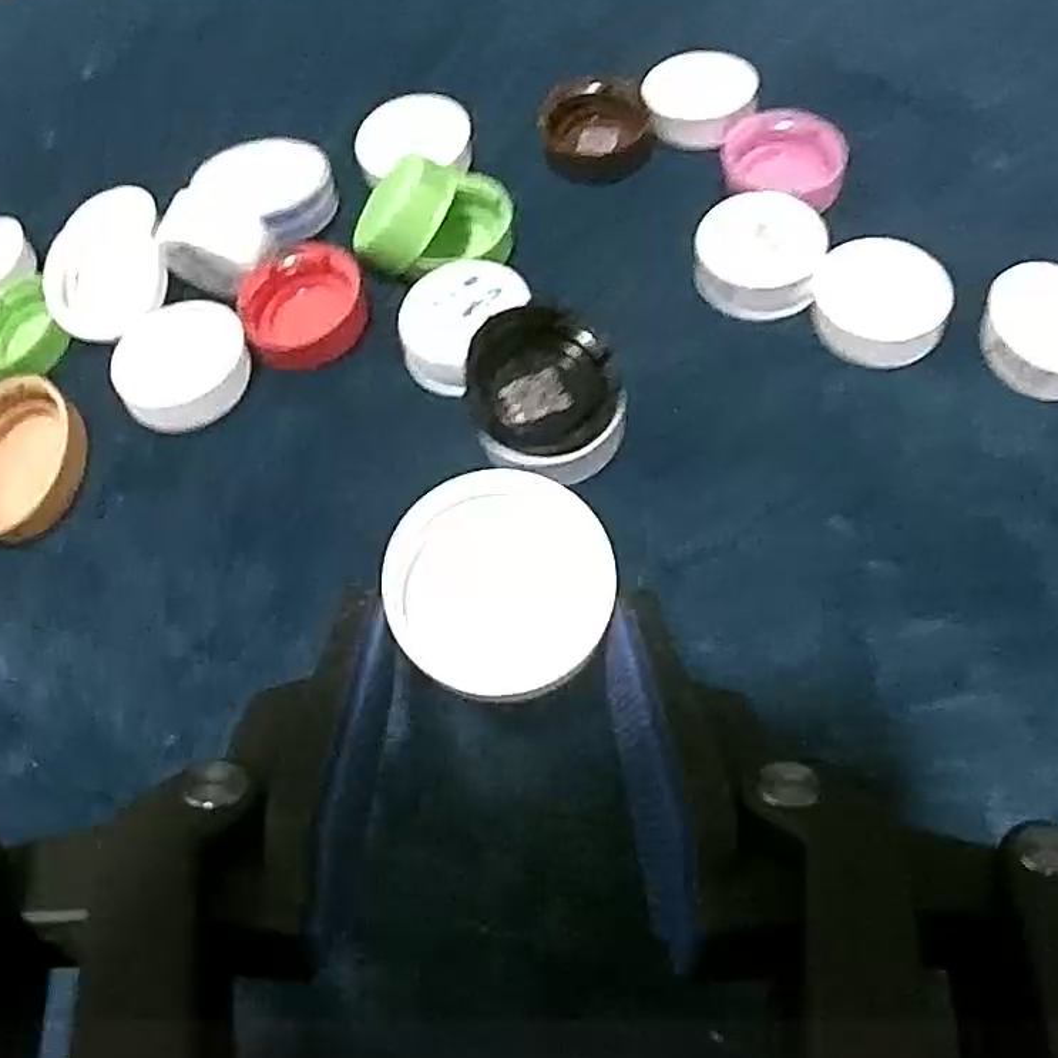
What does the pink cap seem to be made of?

Molded plastic

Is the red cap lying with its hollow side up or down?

The red cap is lying with its hollow side facing up.

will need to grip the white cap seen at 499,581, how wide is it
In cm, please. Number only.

3.1

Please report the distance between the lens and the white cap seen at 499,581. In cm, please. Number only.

11.4

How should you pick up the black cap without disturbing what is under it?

Grip the black cap gently by its sides and lift it straight up so the white cap beneath it stays put.

